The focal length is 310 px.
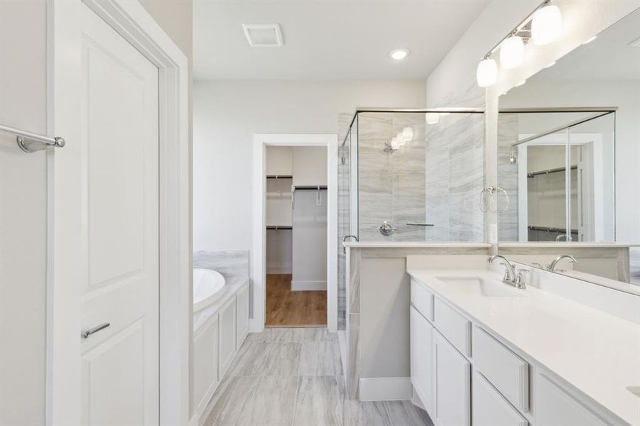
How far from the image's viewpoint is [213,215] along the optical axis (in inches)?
130

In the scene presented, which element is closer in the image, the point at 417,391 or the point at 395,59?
the point at 417,391

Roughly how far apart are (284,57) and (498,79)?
1780mm

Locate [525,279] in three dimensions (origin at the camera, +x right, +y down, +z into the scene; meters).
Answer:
(1.13, 0.36, 1.70)

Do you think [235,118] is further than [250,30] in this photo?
Yes

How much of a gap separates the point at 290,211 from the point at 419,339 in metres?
4.22

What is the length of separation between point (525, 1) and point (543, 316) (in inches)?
65.8

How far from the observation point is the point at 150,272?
4.80 ft

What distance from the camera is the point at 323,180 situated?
5.14 m

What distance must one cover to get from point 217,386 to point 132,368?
1024mm

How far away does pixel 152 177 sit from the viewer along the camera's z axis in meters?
1.47

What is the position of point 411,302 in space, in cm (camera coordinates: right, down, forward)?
(60, 58, 202)

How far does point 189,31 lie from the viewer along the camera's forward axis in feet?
5.51

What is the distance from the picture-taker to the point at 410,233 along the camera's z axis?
2.62m

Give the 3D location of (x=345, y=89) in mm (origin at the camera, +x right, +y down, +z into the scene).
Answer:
(272, -1311, 3293)

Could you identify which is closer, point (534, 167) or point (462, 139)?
point (534, 167)

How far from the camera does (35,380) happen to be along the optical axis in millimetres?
776

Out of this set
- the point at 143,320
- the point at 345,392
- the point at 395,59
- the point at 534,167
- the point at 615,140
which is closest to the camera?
the point at 615,140

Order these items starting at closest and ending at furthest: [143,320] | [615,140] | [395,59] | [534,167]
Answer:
[615,140] → [143,320] → [534,167] → [395,59]

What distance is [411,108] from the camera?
2.41m

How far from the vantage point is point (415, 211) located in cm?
270

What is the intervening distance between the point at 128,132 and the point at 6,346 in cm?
89

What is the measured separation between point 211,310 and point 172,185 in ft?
3.41
